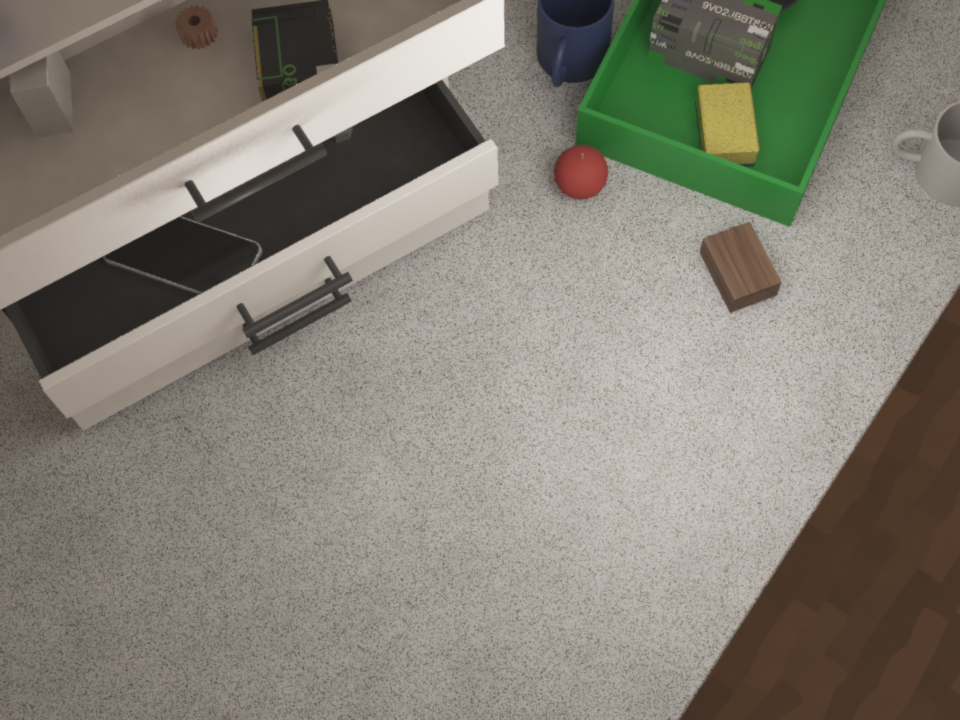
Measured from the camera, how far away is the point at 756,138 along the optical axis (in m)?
1.560

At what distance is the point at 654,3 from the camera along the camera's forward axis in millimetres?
1677

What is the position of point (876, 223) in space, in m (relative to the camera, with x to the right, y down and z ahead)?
(0.441, -0.152, 1.557)

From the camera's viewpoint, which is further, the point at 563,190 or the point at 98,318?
the point at 563,190

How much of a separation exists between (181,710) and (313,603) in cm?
16.3

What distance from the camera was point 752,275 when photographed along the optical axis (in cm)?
149.9

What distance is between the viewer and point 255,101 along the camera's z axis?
120.9 centimetres

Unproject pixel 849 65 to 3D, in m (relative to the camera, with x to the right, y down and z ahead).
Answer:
(0.432, -0.344, 1.635)

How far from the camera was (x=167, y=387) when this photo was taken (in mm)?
1505

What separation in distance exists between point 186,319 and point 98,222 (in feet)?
0.822

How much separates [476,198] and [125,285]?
38.4cm

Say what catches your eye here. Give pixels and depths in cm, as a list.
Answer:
- box [292, 44]: 119.9 cm
- gear [196, 27]: 121.6 cm

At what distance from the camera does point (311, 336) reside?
152.3cm

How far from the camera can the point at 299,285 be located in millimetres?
1421

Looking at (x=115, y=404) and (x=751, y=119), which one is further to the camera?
(x=751, y=119)

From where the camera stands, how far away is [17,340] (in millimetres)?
1460

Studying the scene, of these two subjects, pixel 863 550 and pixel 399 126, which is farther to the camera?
pixel 863 550

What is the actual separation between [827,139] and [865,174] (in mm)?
59
